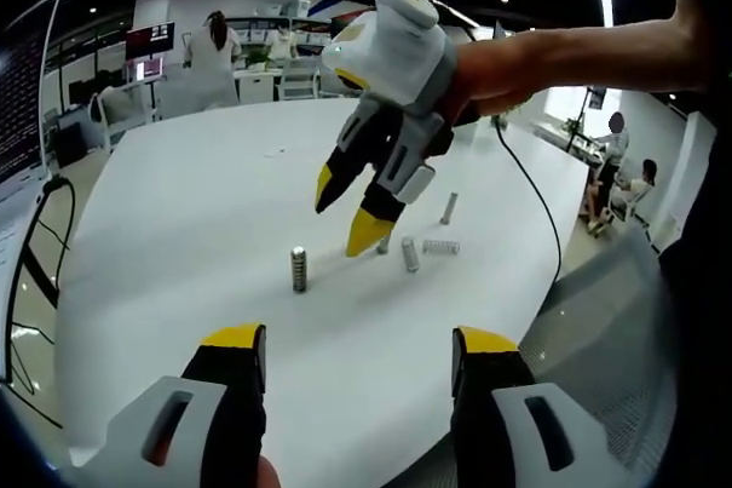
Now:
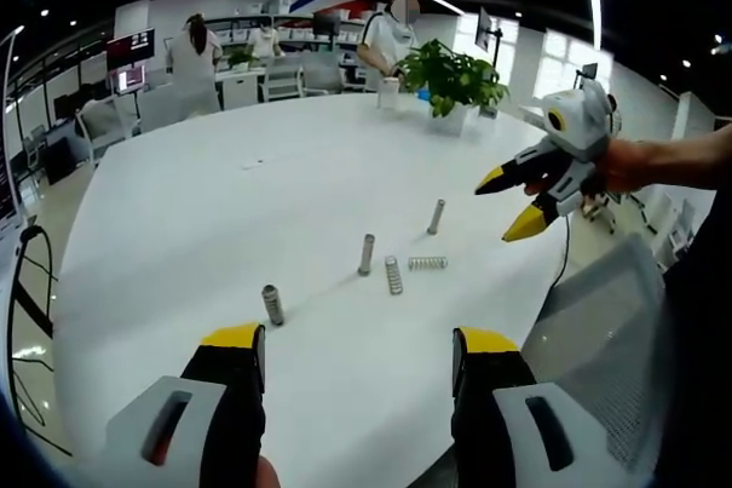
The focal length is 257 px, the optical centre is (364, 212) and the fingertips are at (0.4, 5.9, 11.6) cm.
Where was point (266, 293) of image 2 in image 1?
[296, 254]
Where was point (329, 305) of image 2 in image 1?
[349, 278]
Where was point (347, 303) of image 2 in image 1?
[364, 279]
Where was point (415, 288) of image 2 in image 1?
[430, 268]
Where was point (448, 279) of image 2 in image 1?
[460, 262]
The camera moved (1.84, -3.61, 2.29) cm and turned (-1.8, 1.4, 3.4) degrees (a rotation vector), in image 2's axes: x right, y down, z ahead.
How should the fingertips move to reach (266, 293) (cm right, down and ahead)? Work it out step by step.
In image 1: (296, 254)
Lens distortion: too large to triangulate
Estimated depth ~ 21.1 cm
Right of the camera ~ -8.7 cm
Down from the camera ~ 7.3 cm
From the fingertips = (right, down, depth) - fingertips = (-8.7, 7.3, 21.1) - (0.4, 5.9, 11.6) = (-9.1, 1.4, 9.5) cm
Between the fingers? no
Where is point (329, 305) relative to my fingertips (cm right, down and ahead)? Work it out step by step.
In image 1: (349, 278)
Lens distortion: too large to triangulate
Estimated depth ~ 27.2 cm
Right of the camera ~ -3.8 cm
Down from the camera ~ 10.4 cm
From the fingertips = (right, down, depth) - fingertips = (-3.8, 10.4, 27.2) - (0.4, 5.9, 11.6) = (-4.2, 4.5, 15.6) cm
Between the fingers? no
